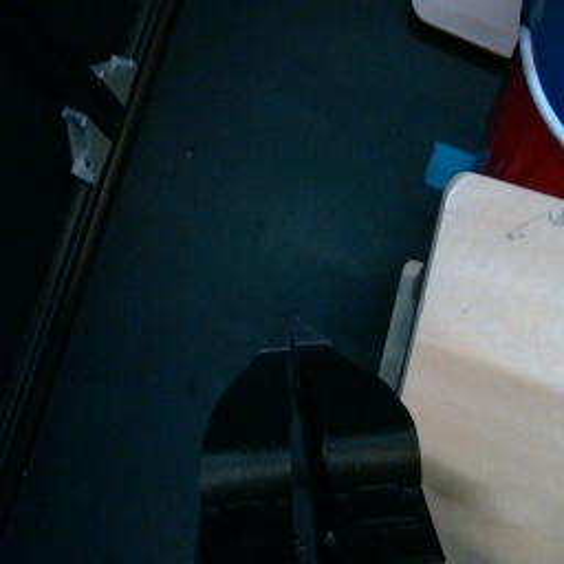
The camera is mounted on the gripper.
| distance from the surface at column 87, row 291 to the surface at column 49, row 177 | 7.9 cm |
| which nearer the surface at column 459, row 322 or the surface at column 49, row 177 | The surface at column 459, row 322 |
| closer to viewer the surface at column 87, row 291 vs the surface at column 42, row 80 | The surface at column 42, row 80 |
| depth reading for the surface at column 109, row 529 | 27.8 cm |
| the surface at column 492, row 71 depth value | 28.7 cm |
| line length the surface at column 42, row 80 to the surface at column 492, row 71 | 36.1 cm |
| range to the surface at column 109, row 269 | 31.2 cm |
